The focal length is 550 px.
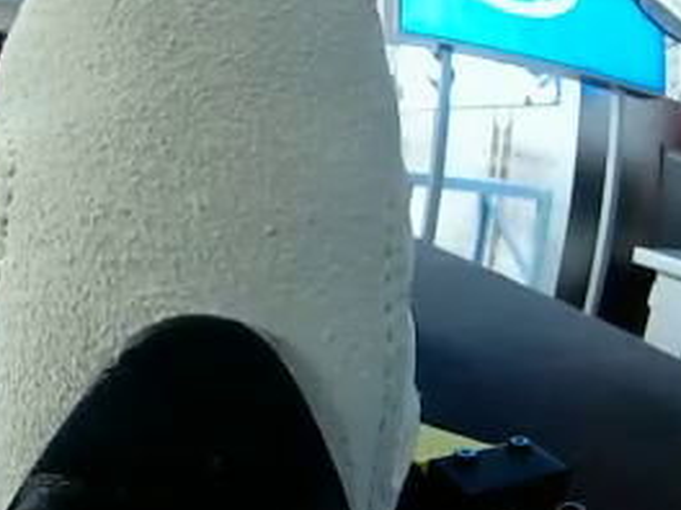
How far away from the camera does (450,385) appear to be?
0.25 m

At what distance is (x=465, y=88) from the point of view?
3.98m

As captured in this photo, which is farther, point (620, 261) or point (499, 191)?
point (499, 191)

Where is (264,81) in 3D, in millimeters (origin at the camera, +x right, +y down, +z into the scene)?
(-8, -19, 58)

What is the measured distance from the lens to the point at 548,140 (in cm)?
334.4

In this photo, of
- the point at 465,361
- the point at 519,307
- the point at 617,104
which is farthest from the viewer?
the point at 617,104

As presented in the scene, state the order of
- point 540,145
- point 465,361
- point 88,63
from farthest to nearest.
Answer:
point 540,145 → point 465,361 → point 88,63

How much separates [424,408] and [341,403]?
166 mm

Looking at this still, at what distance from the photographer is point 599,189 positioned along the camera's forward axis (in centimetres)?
192.1

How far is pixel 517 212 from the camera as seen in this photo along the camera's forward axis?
9.678ft

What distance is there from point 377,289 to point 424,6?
1588mm

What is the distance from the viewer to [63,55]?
51 mm

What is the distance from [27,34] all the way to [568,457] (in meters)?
0.21

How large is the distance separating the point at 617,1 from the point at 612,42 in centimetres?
15.7

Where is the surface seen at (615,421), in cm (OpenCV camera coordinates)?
(13.3, 7.6, 22.4)

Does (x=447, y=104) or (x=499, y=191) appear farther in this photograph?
(x=499, y=191)

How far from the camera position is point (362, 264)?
65 mm

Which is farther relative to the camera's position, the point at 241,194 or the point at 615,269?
the point at 615,269

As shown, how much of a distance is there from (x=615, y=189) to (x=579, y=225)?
0.21 m

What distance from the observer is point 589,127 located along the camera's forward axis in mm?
1900

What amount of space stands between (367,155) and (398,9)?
1566 millimetres

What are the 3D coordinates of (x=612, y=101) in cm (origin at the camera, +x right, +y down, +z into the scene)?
(106.1, -52.1, 181.8)

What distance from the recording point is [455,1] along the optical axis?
4.848ft
